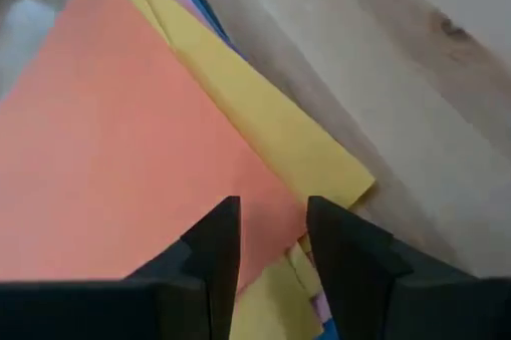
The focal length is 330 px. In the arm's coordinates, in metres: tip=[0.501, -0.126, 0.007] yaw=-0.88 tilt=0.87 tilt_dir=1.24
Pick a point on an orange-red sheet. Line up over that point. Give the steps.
Orange-red sheet: pixel (97, 150)
Spot straight below the gripper: (292, 220)
Offset right in the picture ≈ -0.095 m
Offset up in the picture ≈ 0.040 m
Picture right, in the arm's axes = (cos(yaw), sin(yaw)) = (cos(-0.88), sin(-0.88)) = (0.637, -0.771)
Picture up, in the arm's axes = (-sin(yaw), cos(yaw)) = (0.771, 0.637)
Move = offset right · picture right + offset up · picture up = -0.095 · (0.637, -0.771) + 0.040 · (0.771, 0.637) = (-0.030, 0.099) m
New position = tip + move = (0.501, -0.126) + (-0.030, 0.099) = (0.471, -0.027) m
Distance to move = √((-0.030)² + 0.099²) = 0.103 m
Lined up already (within 0.02 m)? 0.103 ≥ 0.02, so no
